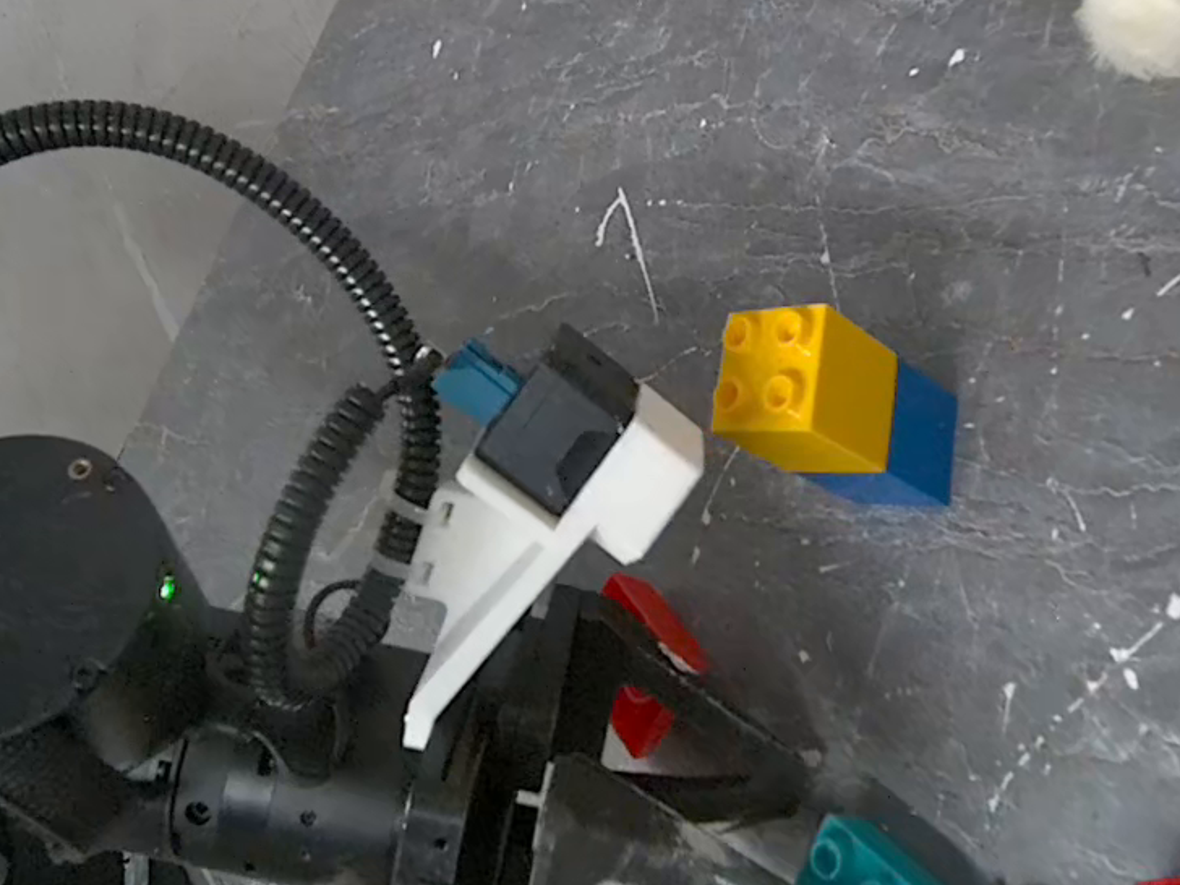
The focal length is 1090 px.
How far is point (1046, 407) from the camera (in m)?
0.312
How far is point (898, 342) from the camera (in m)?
0.351
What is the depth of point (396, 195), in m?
0.579
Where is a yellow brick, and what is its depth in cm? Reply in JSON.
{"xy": [801, 402], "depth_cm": 26.9}
